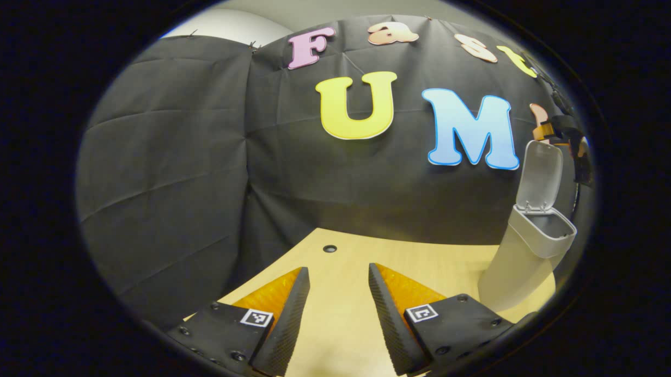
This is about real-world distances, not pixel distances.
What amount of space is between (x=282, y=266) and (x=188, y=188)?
0.570m

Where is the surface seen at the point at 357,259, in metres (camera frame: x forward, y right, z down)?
(0.644, 0.087, 0.326)

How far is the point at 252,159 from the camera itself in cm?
93.4

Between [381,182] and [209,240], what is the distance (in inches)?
34.84

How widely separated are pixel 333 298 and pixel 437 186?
1.881 feet

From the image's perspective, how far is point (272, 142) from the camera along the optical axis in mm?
845

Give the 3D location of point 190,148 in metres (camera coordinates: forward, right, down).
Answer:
(0.565, -0.650, -0.210)

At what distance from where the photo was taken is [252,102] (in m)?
0.844

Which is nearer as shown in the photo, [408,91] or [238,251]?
[408,91]

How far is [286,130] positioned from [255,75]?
52.7 centimetres

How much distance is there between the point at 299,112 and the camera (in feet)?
2.438

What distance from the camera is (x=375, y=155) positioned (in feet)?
2.158

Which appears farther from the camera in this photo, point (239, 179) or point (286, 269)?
point (239, 179)

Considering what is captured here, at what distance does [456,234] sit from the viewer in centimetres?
58.5

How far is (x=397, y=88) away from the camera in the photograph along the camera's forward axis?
0.555 metres

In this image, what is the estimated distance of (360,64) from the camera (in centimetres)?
57.5

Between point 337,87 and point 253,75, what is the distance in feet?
2.009

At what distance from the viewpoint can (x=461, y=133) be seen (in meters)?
0.487

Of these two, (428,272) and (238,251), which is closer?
(428,272)

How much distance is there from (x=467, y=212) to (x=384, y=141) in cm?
47.3

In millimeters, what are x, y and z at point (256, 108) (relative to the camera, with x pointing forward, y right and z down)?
(847, -458, -534)
